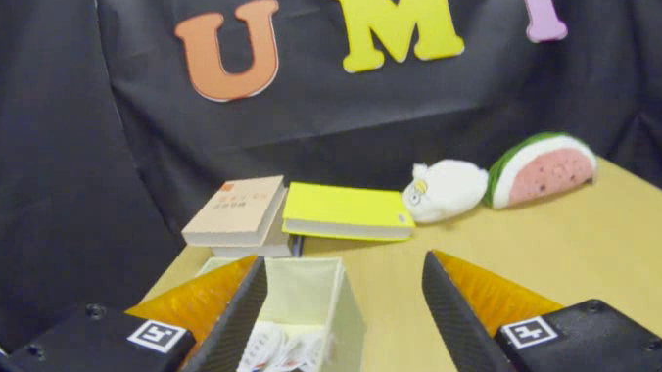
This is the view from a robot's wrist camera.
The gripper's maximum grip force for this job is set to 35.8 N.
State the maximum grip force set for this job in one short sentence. The maximum grip force is 35.8 N.
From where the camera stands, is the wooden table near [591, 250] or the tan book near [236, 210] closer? the wooden table
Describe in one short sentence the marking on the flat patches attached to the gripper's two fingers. Each patch has a black-and-white square fiducial marker.
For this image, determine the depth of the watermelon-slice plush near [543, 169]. about 58.7 centimeters
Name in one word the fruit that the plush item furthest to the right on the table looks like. Watermelon
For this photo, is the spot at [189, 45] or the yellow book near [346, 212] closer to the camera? the yellow book near [346, 212]
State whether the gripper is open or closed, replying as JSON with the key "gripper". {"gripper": "open"}
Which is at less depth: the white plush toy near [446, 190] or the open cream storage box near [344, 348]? the open cream storage box
